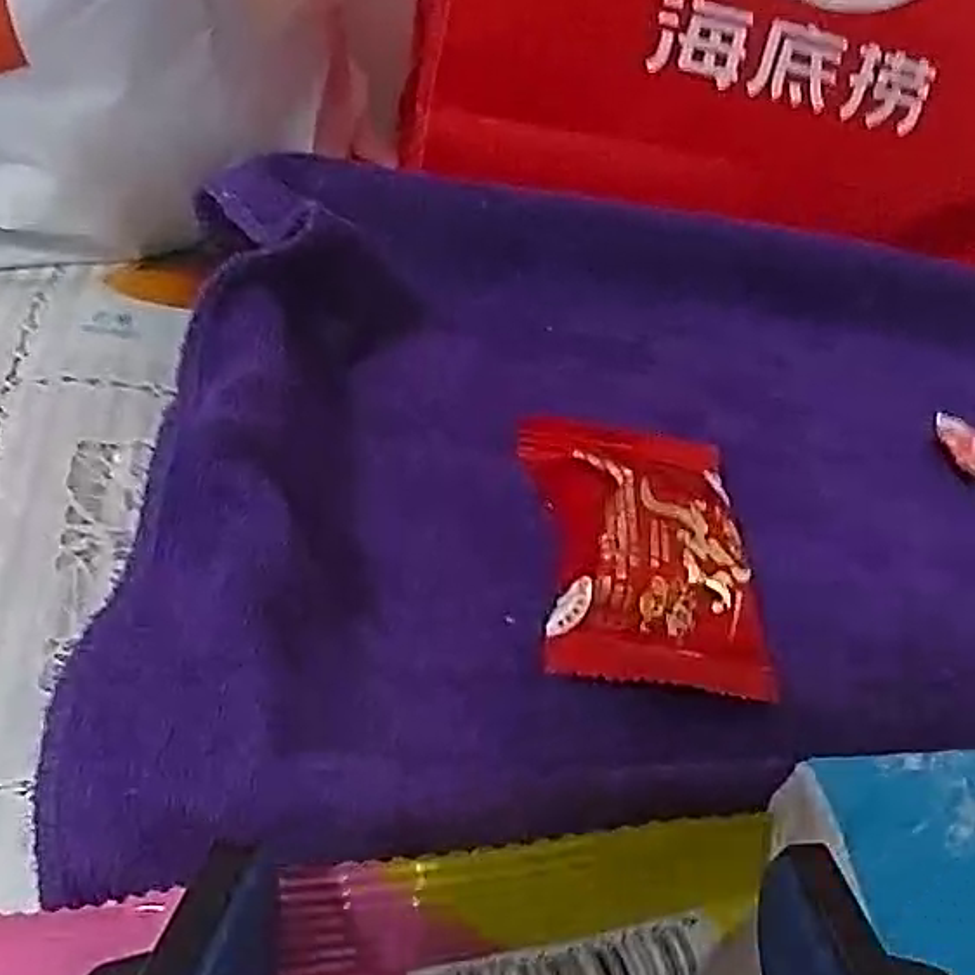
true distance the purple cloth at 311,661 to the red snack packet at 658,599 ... 7.7 cm.
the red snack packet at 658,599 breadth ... 4.3 cm.
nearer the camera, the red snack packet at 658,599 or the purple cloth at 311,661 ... The purple cloth.
